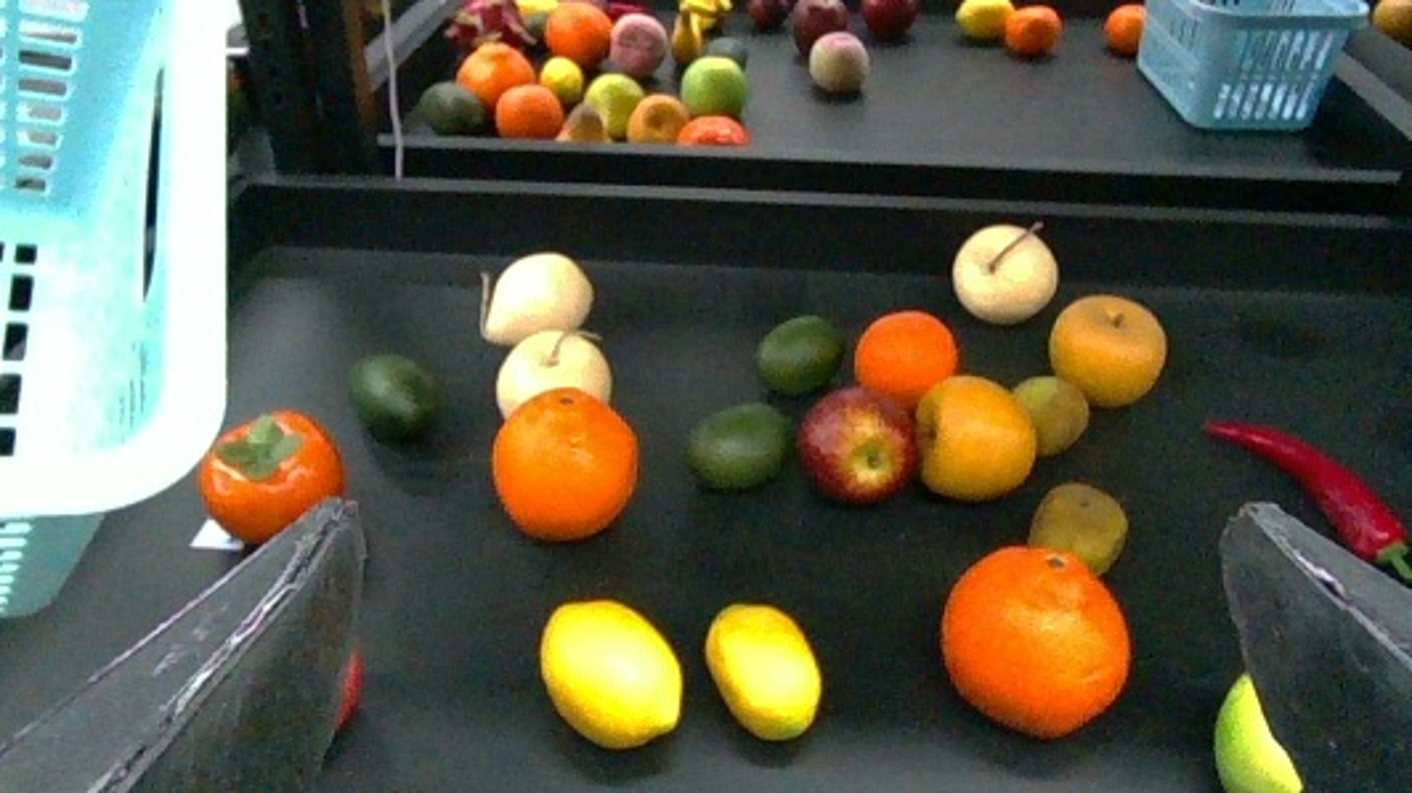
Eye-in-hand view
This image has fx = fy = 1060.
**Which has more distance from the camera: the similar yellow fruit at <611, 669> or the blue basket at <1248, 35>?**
That would be the blue basket.

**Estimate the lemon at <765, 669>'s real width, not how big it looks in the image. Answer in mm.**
The lemon at <765, 669>: about 58 mm.

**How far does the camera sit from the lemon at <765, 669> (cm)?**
The depth is 57.6 cm.

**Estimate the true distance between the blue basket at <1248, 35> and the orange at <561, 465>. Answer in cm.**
I get 120.9 cm.

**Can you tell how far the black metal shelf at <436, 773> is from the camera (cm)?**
Depth: 57.2 cm.

